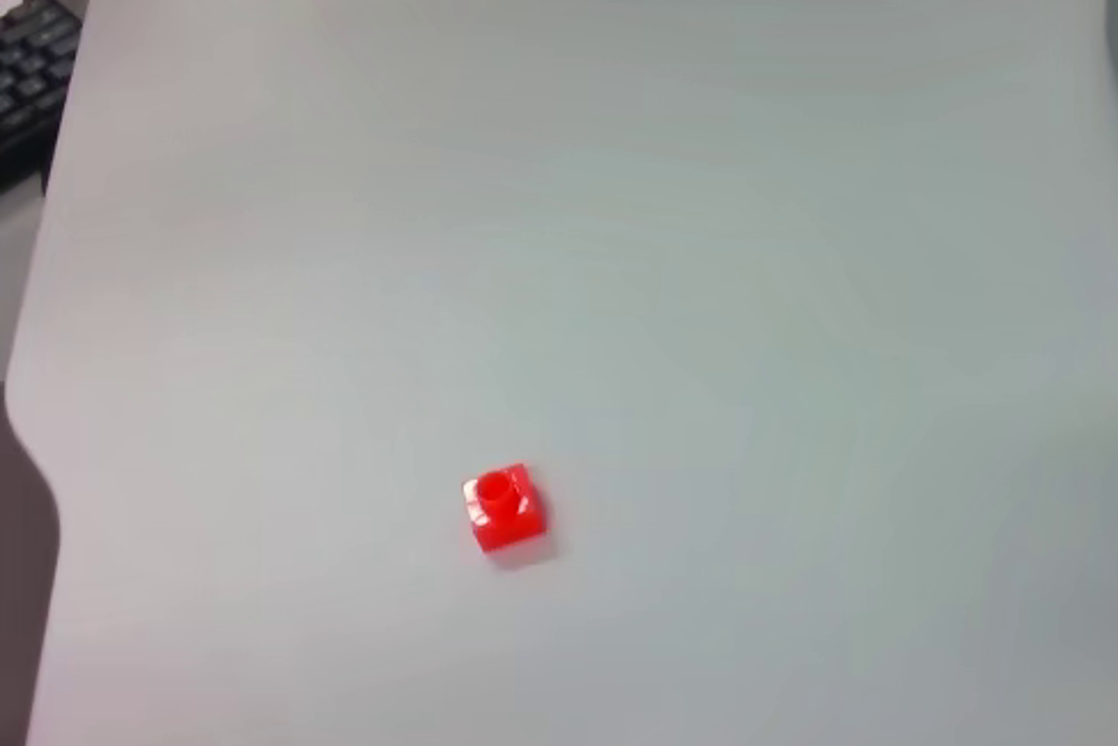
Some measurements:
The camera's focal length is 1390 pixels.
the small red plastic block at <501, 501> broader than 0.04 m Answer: nope
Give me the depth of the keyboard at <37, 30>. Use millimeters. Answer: That's 773 mm.
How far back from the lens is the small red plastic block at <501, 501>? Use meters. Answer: Around 0.32 m.
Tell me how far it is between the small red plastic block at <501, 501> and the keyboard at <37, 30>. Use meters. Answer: Estimated: 0.60 m.
